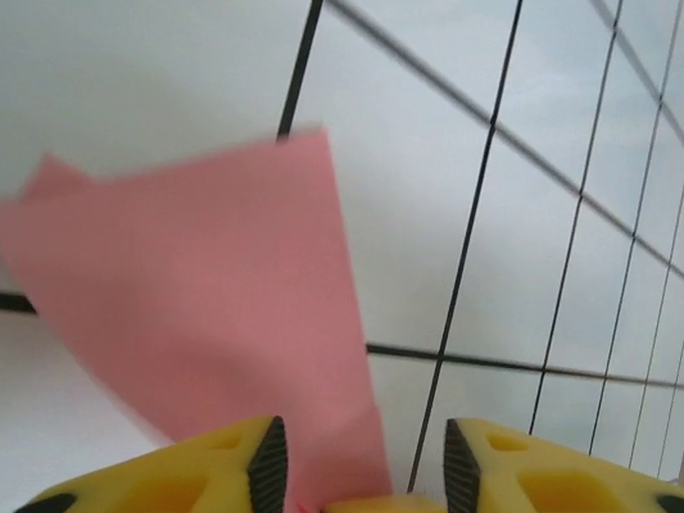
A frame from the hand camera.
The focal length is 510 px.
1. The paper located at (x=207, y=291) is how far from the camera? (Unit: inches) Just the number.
5.3
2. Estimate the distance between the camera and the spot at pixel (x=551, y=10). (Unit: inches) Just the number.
9.2
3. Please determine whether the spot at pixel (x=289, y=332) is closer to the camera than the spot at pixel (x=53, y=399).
no
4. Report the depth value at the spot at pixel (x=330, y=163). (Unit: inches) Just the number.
6.1
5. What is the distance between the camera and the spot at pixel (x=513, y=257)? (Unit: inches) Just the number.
9.4
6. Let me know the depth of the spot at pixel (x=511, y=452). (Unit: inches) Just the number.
3.0
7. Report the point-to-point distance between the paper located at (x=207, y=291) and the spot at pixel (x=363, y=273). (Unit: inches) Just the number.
2.2
